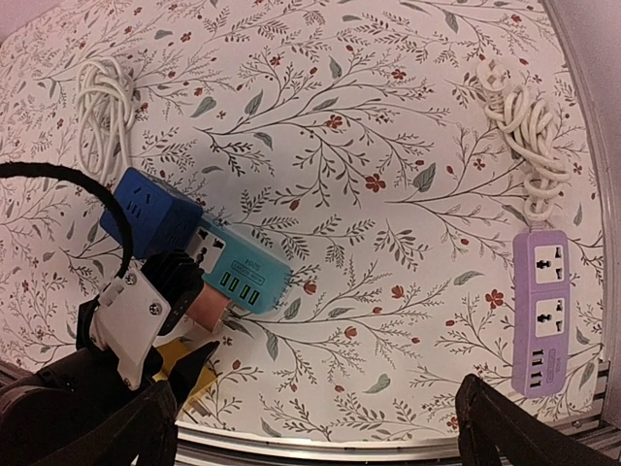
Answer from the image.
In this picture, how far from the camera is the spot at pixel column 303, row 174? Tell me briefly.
Somewhere near 320 millimetres.
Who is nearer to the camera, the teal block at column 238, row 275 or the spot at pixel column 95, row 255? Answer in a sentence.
The teal block at column 238, row 275 sits closer.
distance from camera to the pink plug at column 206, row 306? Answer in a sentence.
The pink plug at column 206, row 306 sits about 290 millimetres away.
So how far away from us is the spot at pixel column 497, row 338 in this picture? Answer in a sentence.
I'd estimate 276 millimetres.
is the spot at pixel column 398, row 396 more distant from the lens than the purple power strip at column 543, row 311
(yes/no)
Yes
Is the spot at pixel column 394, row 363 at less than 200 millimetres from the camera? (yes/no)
No
